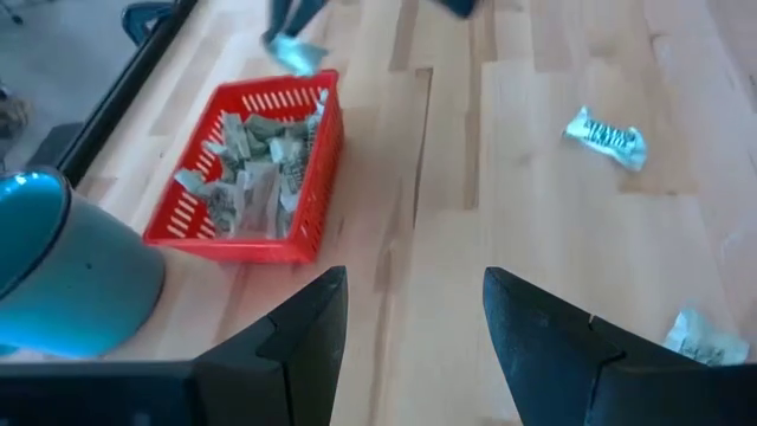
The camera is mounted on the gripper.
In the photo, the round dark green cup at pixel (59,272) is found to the left of the gripper.
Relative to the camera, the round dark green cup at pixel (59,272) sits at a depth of 22.1 centimetres.
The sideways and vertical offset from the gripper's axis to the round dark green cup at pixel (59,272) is 19.8 centimetres left and 5.1 centimetres down.
